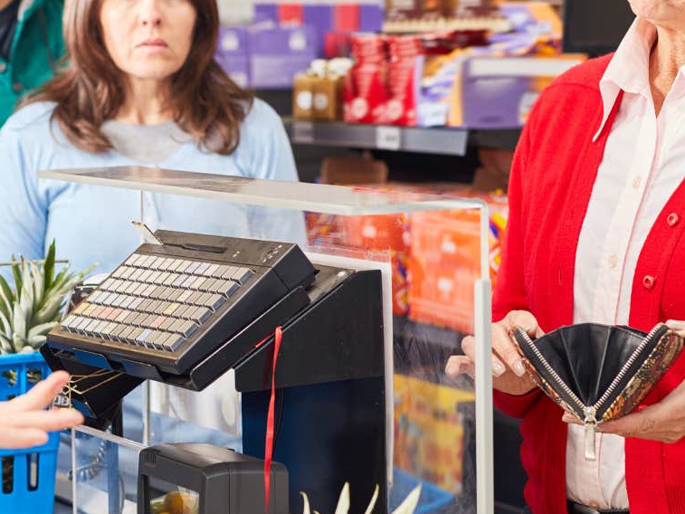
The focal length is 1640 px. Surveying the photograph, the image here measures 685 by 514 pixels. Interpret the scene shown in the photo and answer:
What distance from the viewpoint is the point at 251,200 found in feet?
6.27

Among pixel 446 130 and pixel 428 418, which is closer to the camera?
pixel 428 418

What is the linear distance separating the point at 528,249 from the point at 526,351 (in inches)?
19.5

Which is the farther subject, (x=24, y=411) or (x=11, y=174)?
(x=11, y=174)

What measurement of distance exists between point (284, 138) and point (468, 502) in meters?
1.84

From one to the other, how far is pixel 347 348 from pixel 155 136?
5.46 feet

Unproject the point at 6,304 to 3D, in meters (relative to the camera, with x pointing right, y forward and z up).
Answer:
(-0.52, 2.54, -0.07)

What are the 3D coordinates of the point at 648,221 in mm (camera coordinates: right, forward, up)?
(398, 2211, 47)

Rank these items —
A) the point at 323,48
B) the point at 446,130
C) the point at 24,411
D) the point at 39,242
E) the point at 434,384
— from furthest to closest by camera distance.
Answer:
1. the point at 323,48
2. the point at 446,130
3. the point at 39,242
4. the point at 434,384
5. the point at 24,411

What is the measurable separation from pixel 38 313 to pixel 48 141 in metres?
0.94

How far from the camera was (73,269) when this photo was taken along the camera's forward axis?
319cm

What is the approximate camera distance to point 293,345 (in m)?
1.85

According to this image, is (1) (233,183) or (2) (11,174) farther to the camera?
(2) (11,174)

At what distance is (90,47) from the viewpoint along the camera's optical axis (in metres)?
3.48

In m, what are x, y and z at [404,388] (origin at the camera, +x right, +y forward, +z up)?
(0.07, 1.90, -0.15)

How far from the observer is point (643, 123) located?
2272mm

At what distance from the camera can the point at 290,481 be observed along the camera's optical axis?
195 cm

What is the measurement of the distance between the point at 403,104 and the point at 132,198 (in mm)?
1473

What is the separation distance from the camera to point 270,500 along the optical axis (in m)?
1.86

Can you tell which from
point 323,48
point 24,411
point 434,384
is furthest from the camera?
point 323,48

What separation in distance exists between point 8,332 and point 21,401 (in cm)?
97

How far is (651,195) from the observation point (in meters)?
2.22

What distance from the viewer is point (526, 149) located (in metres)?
2.47
